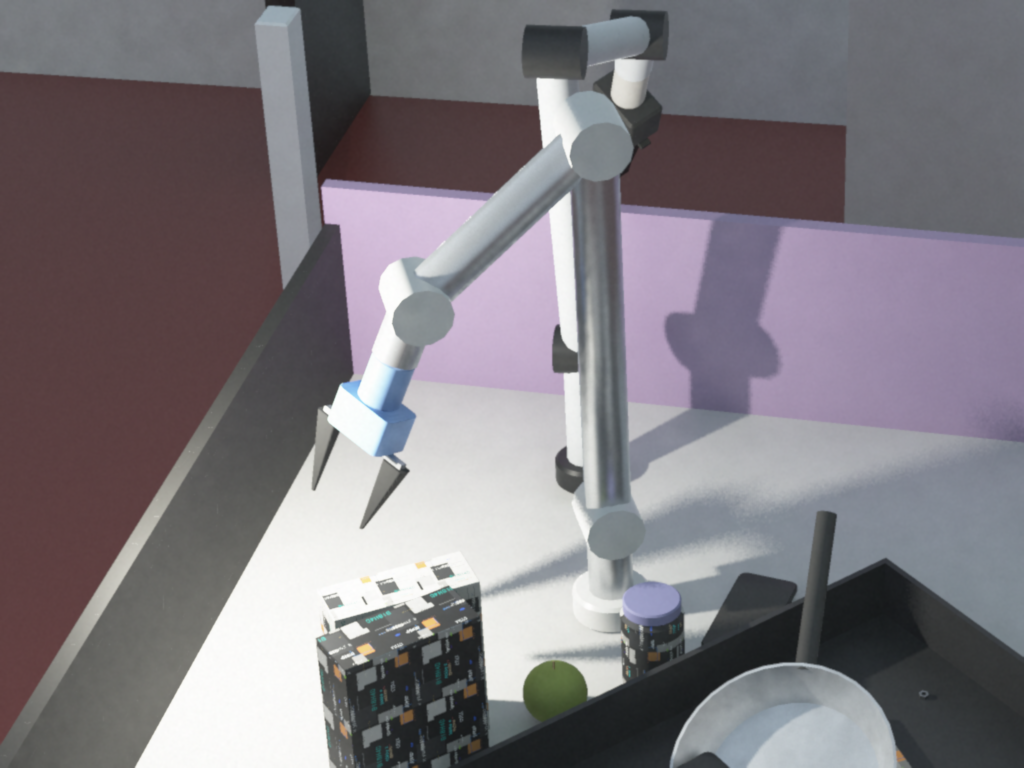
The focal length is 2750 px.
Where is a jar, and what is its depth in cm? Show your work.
Pixel: (650, 628)
Edge pixels: (651, 582), (653, 668)
Size in the image = √((653 - 651)² + (668 - 582)²) = 86 px
Real size ≈ 9.4 cm
Distance from the camera = focal length · real size / size in the image = 2750 · 9.4 / 86 = 300.6 cm
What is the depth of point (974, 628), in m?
3.012
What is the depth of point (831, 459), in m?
3.423
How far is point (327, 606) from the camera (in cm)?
288.6
